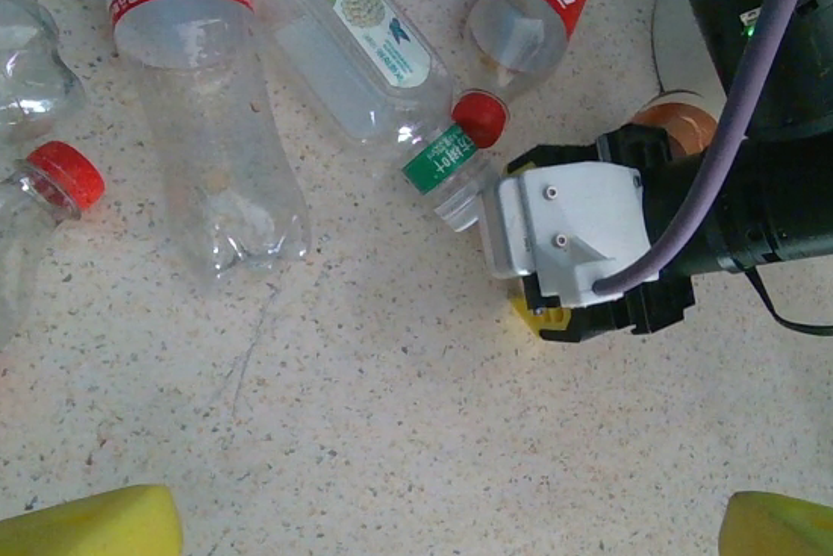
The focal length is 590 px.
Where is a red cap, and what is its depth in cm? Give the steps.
Position in the image: (480, 114)
Endpoints: (463, 97), (500, 134)
Span in the image = √((500 - 463)² + (134 - 97)²) = 52 px
Real span ≈ 2.9 cm
Depth = focal length × real span / span in the image = 590 × 2.9 / 52 = 32.9 cm
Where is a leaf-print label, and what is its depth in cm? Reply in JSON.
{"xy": [370, 17], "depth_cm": 28.6}
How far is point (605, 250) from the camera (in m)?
0.247
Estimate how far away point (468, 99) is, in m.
0.328
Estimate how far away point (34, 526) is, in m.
0.075
